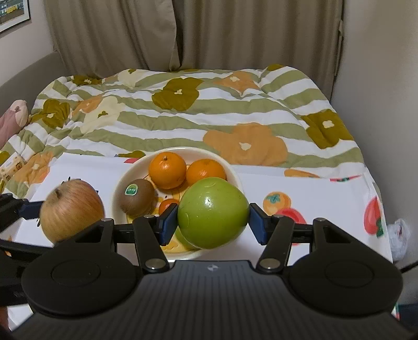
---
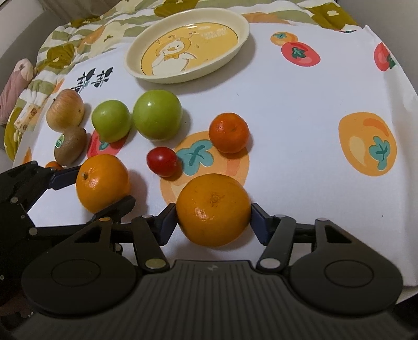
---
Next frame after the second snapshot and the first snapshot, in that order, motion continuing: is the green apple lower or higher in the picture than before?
lower
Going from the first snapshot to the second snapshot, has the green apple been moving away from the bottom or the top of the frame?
the bottom
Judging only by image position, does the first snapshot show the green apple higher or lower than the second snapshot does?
lower
